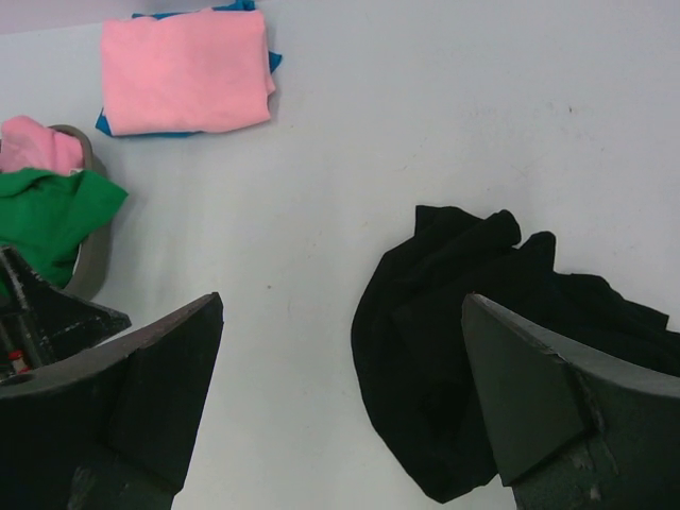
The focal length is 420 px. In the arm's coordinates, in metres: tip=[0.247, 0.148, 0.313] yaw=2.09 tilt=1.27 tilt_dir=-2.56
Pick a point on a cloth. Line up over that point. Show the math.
Cloth: pixel (419, 393)
Spot straight below the gripper: (398, 375)
Gap right in the image ≈ 0.018 m
Gap up in the image ≈ -0.017 m
Image right, in the arm's axes = (cos(yaw), sin(yaw)) = (cos(2.09), sin(2.09)) = (-0.496, 0.868)
Image up, in the arm's axes = (-sin(yaw), cos(yaw)) = (-0.868, -0.496)
Move = gap right * image right + gap up * image up = 0.018 * (-0.496, 0.868) + (-0.017) * (-0.868, -0.496) = (0.006, 0.024) m
Goal = tip + move = (0.247, 0.148) + (0.006, 0.024) = (0.253, 0.172) m
Length of the move = sqrt(0.006^2 + 0.024^2) = 0.025 m
Lined up already (within 0.02 m)? 0.025 >= 0.02, so no
